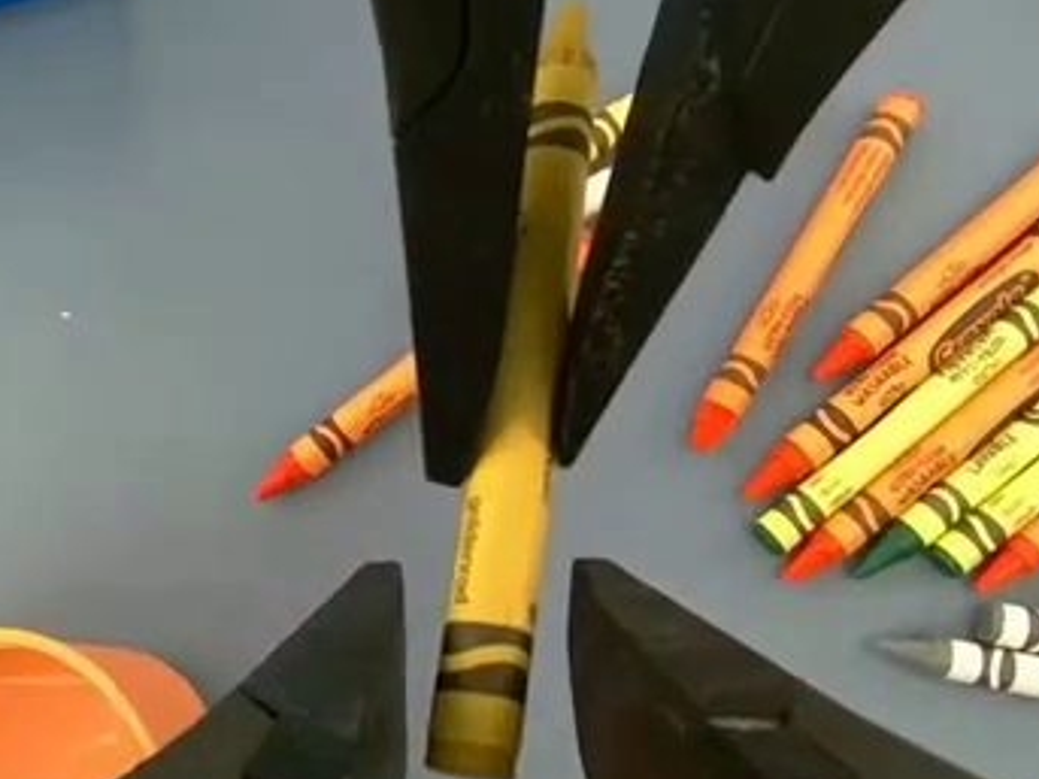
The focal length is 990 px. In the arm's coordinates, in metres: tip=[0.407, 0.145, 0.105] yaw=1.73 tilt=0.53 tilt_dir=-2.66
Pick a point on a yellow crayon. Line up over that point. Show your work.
Yellow crayon: pixel (477, 722)
Spot straight below the gripper: (502, 608)
Gap right in the picture: about 0.000 m
Gap up in the picture: about -0.009 m
Picture right, in the arm's axes = (cos(yaw), sin(yaw)) = (cos(1.73), sin(1.73)) = (-0.159, 0.987)
Picture up, in the arm's axes = (-sin(yaw), cos(yaw)) = (-0.987, -0.159)
Move = gap right * picture right + gap up * picture up = 0.000 * (-0.159, 0.987) + (-0.009) * (-0.987, -0.159) = (0.009, 0.001) m
Target = tip + move = (0.407, 0.145) + (0.009, 0.001) = (0.416, 0.146) m
Length of the move = sqrt(0.009^2 + 0.001^2) = 0.009 m
Lined up to begin with (within 0.02 m)? 0.009 < 0.02, so yes
